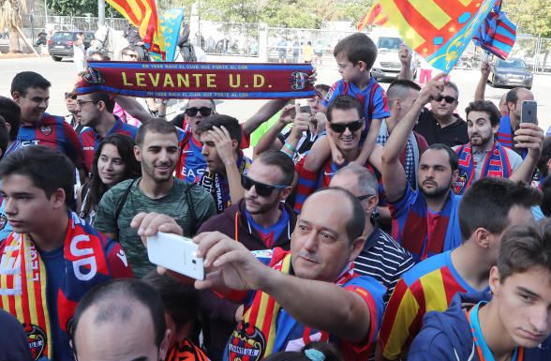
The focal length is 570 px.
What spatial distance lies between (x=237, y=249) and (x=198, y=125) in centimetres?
335

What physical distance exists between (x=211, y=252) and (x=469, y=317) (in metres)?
0.90

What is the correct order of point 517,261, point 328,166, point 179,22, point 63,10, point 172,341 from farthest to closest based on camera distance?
point 63,10
point 179,22
point 328,166
point 172,341
point 517,261

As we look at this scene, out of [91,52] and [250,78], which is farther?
[91,52]

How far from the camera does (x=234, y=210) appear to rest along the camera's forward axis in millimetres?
3560

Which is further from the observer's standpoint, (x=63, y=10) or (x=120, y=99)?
(x=63, y=10)

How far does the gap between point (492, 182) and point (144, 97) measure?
307 cm

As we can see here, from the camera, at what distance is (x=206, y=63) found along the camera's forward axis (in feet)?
15.3

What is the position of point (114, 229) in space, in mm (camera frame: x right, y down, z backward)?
(-1069, 328, -3999)

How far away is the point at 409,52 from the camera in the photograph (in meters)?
6.00

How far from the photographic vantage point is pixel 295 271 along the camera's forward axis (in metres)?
2.27

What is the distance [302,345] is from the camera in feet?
7.41

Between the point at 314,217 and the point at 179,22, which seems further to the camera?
the point at 179,22

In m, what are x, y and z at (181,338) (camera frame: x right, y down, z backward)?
(-0.43, 0.73, -2.69)

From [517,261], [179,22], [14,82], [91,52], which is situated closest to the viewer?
[517,261]

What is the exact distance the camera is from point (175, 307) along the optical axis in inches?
104

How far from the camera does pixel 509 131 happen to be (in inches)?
269

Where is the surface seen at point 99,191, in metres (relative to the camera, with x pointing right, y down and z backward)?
(-1.39, 0.09, -4.76)

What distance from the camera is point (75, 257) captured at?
2.89m

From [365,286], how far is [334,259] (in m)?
0.16

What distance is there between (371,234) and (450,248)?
2.97ft

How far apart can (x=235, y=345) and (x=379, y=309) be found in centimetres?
71

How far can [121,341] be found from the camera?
1.76 meters
